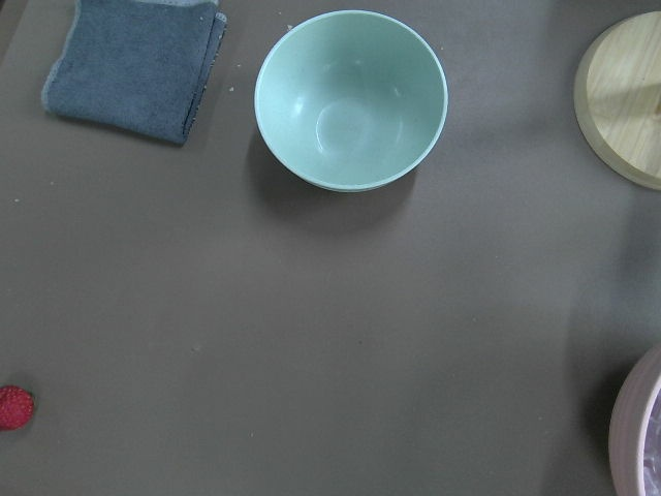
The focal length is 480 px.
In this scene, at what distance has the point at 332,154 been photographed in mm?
378

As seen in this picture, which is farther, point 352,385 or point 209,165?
point 209,165

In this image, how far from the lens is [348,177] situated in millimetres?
362

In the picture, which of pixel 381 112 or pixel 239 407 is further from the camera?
pixel 381 112

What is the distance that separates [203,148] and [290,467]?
0.256m

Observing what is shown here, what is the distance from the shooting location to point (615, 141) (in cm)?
36.8

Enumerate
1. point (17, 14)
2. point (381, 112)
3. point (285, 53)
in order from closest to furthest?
point (285, 53)
point (381, 112)
point (17, 14)

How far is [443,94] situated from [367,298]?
0.515 ft

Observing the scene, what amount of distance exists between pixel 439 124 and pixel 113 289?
0.901 ft

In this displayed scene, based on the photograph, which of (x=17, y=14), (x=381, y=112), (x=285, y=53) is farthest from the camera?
(x=17, y=14)

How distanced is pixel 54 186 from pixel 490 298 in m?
0.358

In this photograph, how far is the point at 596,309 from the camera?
1.174ft

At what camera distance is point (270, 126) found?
0.343m

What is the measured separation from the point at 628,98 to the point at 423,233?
0.192 metres

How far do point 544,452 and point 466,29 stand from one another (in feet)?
1.106

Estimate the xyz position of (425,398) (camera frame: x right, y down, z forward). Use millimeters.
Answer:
(69, 112, 351)

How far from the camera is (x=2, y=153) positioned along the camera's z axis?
39.5 centimetres

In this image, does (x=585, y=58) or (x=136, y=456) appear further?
(x=585, y=58)

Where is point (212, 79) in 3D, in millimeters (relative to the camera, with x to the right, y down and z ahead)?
(-100, -140, 400)

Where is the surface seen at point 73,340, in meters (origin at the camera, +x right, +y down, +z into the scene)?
(-0.198, 0.072, 0.367)

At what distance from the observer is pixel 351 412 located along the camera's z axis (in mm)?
351

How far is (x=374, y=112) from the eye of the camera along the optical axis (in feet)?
1.249

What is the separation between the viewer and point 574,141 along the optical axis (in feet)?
1.249
